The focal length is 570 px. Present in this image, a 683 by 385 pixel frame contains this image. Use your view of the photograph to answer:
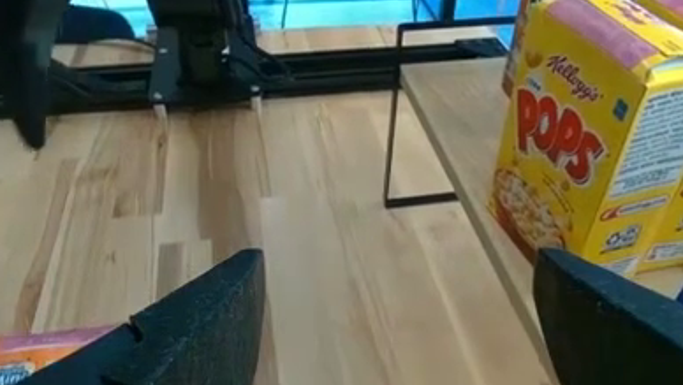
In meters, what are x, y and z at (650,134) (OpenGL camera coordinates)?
(0.116, 0.022, -0.210)

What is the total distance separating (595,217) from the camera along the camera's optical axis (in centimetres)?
23.4

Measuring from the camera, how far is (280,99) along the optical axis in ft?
2.228

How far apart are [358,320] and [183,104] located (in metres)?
0.341

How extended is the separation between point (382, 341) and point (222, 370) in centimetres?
35.7

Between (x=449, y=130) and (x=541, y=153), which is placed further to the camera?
(x=449, y=130)

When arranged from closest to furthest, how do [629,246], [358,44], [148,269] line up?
[629,246] → [148,269] → [358,44]

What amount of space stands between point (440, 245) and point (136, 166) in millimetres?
311

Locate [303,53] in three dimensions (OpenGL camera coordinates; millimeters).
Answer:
(-48, 178, -726)

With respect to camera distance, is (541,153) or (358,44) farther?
(358,44)

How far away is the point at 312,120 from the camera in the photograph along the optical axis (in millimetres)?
645

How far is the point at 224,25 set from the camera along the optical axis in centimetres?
63.2

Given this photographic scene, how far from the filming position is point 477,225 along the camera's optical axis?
1.046 ft

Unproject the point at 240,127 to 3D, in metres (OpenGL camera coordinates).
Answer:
(-0.111, 0.072, -0.632)

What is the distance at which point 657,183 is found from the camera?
233 millimetres

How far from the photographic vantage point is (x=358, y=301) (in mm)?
455

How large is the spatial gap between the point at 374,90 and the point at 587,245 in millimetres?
482

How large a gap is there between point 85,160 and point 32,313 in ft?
0.617

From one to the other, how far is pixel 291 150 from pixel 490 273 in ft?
0.801

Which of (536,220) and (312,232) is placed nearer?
(536,220)

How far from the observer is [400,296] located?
1.510ft

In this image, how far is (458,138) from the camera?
1.219 ft

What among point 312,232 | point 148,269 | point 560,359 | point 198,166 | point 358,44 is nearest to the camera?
point 560,359
